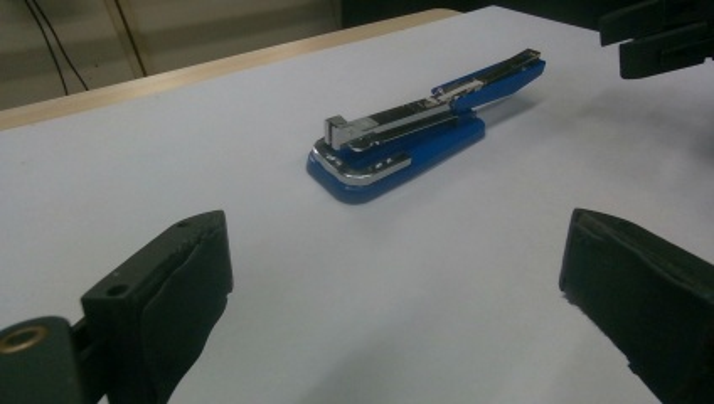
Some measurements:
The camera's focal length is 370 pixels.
The spot at pixel (322, 143) is how far from the camera?
around 24 cm
Is it the spot at pixel (644, 388) or the spot at pixel (58, 71) that's closer to the camera?
the spot at pixel (644, 388)
I want the depth gap: how far behind the spot at pixel (255, 122) is the spot at pixel (154, 39)?
around 96 cm
In this picture, how far from the camera is the spot at pixel (68, 290)?
around 17 cm
distance from the spot at pixel (58, 71) to the spot at pixel (440, 108)?
around 129 cm
camera to the spot at pixel (440, 108) distance pls
around 25 cm
